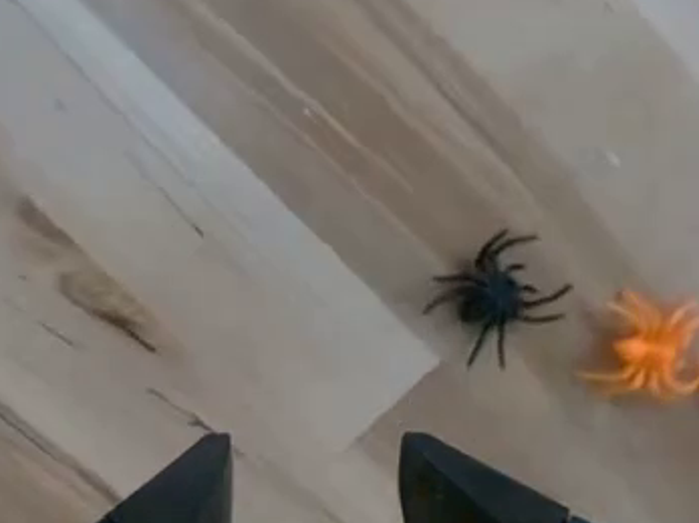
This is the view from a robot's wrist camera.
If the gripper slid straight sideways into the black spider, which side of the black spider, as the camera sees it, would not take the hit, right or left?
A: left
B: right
B
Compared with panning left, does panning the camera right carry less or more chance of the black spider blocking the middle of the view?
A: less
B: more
B
